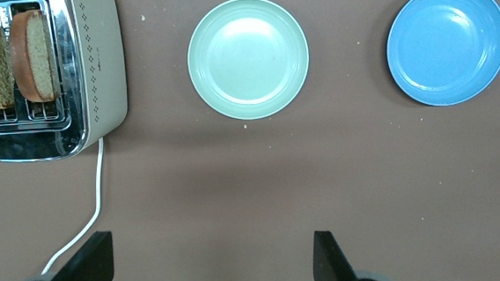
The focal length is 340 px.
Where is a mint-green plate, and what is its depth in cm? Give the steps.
Position in the image: (247, 50)
Opposite edges: (188, 58), (308, 58)
Apparent size = 308 - 188 = 120 px
Physical size: about 19.8 cm
Distance from the camera = focal length * physical size / apparent size = 340 * 19.8 / 120 = 56.1 cm
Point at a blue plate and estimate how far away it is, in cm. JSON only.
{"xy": [447, 40], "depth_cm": 56.7}
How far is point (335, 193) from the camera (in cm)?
62.8
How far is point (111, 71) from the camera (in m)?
0.51
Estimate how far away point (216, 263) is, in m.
0.66
